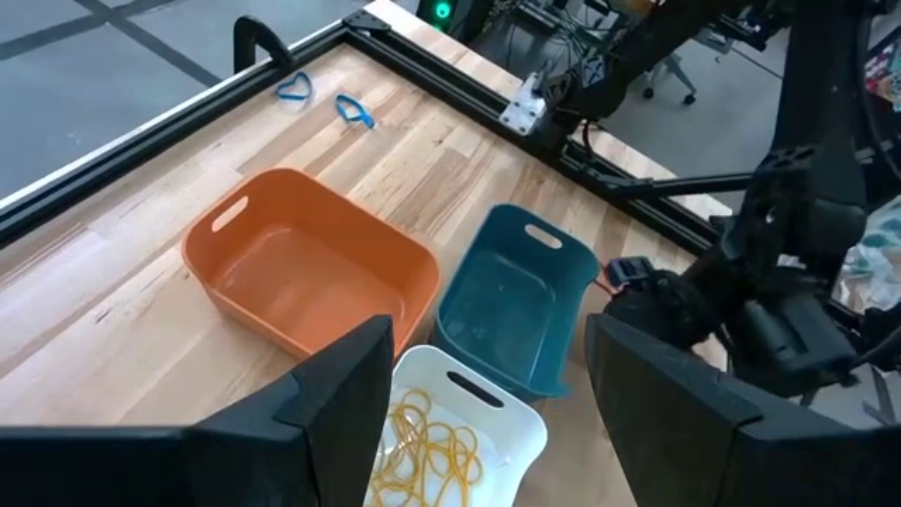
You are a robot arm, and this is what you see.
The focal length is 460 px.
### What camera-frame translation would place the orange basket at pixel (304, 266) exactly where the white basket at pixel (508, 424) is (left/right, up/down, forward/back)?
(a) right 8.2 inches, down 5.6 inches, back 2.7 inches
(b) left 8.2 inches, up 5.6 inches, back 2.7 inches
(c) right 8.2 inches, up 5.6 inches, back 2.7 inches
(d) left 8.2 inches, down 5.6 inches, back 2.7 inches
a

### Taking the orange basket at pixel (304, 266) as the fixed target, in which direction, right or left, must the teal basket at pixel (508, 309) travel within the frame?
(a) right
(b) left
b

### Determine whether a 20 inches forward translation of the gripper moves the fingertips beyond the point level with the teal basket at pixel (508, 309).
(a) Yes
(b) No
a

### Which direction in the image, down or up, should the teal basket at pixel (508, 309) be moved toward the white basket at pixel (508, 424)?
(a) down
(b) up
a

